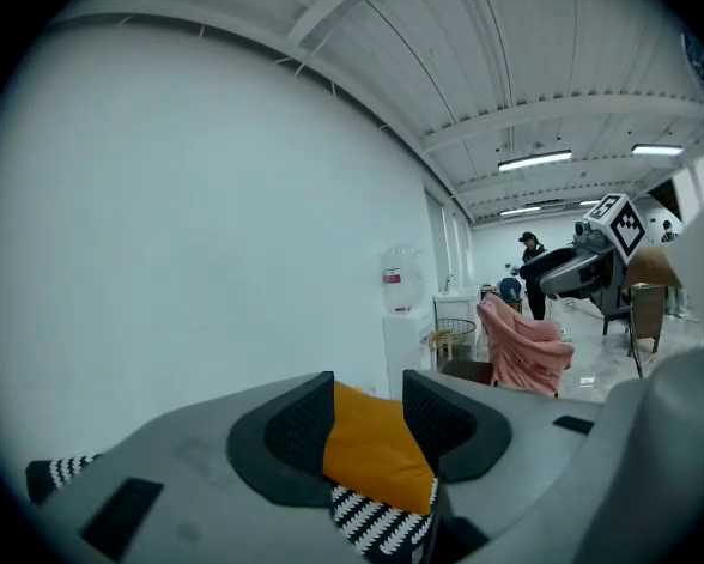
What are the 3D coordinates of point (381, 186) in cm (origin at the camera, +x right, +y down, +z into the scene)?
(25.3, -85.7, 148.7)

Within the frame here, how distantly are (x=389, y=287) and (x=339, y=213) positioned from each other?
0.625 m

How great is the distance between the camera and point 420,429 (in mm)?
70

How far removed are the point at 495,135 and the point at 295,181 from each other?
9.408 ft

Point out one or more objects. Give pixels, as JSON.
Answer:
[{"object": "large pillow", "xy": [368, 447]}]

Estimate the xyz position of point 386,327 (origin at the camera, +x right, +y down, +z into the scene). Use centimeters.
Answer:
(24.7, 33.3, 127.7)

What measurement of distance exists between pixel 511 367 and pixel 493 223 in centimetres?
554.7

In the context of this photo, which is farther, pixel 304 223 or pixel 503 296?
pixel 503 296

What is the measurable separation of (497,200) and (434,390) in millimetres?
6076

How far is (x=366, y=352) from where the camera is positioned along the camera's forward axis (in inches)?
45.37

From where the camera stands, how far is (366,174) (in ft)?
4.433

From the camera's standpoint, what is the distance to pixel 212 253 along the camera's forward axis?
23.59 inches

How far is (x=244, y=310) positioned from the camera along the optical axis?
2.200ft

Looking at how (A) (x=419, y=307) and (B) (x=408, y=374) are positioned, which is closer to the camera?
(B) (x=408, y=374)

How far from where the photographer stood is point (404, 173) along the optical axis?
189.6cm

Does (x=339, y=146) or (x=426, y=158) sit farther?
(x=426, y=158)

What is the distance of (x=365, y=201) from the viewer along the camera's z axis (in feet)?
4.259

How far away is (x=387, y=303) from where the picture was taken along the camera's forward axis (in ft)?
4.351
